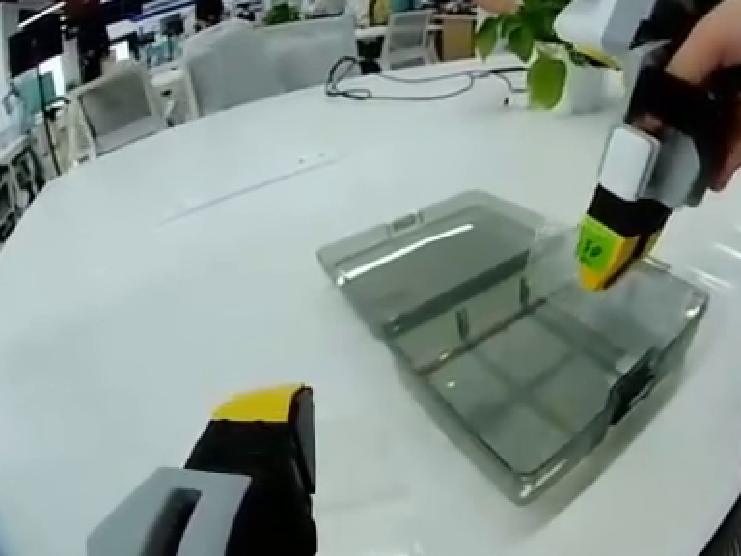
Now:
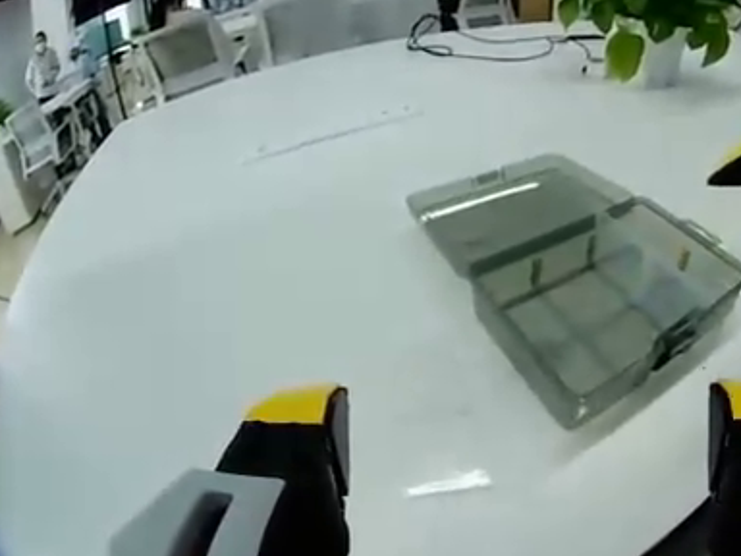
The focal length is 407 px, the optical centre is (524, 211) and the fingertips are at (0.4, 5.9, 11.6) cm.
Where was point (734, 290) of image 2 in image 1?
[694, 319]
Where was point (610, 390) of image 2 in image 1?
[566, 456]
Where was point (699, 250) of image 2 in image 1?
[647, 278]
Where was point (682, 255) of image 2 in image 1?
[628, 287]
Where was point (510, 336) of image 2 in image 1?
[437, 405]
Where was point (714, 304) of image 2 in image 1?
[674, 338]
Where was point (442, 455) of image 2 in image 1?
[374, 546]
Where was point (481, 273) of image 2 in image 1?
[399, 333]
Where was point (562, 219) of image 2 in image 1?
[490, 260]
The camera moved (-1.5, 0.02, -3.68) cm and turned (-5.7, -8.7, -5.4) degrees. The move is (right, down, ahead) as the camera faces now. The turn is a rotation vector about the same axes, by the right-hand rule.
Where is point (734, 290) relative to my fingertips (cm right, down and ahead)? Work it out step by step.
Same point in image 1: (694, 319)
Lens distortion: too large to triangulate
Estimated depth ≈ 23.7 cm
Right of the camera ≈ 13.6 cm
Down from the camera ≈ 5.2 cm
From the fingertips = (right, down, depth) - fingertips = (13.6, 5.2, 23.7) - (0.4, 5.9, 11.6) = (13.2, -0.7, 12.1) cm
Is that point where the fingertips would close? no
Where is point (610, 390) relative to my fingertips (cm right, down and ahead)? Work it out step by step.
Same point in image 1: (566, 456)
Lens distortion: too large to triangulate
Estimated depth ≈ 19.8 cm
Right of the camera ≈ 4.6 cm
Down from the camera ≈ 9.5 cm
From the fingertips = (right, down, depth) - fingertips = (4.6, 9.5, 19.8) - (0.4, 5.9, 11.6) = (4.2, 3.6, 8.2) cm
Is that point where the fingertips would close? no
